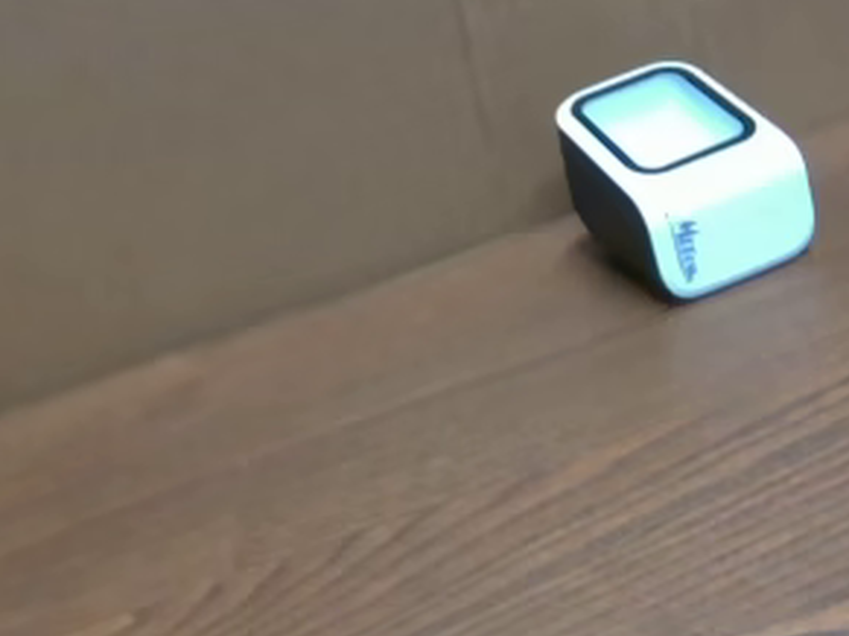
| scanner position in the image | x=684, y=176 |
